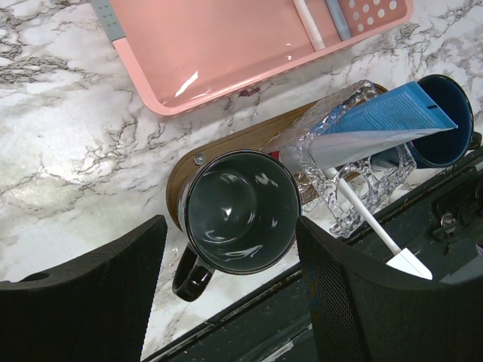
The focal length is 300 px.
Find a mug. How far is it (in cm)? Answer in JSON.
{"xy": [238, 211], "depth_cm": 29.5}
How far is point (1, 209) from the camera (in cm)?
26.0
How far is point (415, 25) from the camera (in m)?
0.417
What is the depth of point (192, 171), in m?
0.288
